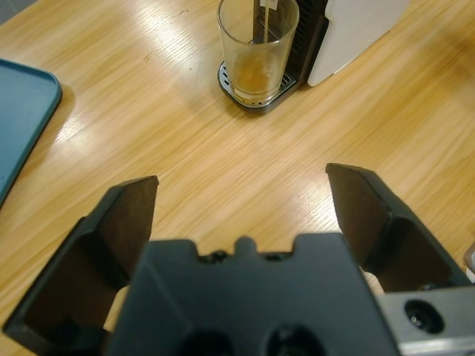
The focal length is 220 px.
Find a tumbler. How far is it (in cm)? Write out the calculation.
Position in the image: (257, 46)
Edges: (223, 53), (289, 53)
Size in the image = 289 - 223 = 66 px
Actual size ≈ 6.3 cm
Distance from the camera = focal length * actual size / size in the image = 220 * 6.3 / 66 = 21.0 cm
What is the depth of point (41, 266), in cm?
24.9
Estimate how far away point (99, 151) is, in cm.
28.0
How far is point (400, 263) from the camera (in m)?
0.075
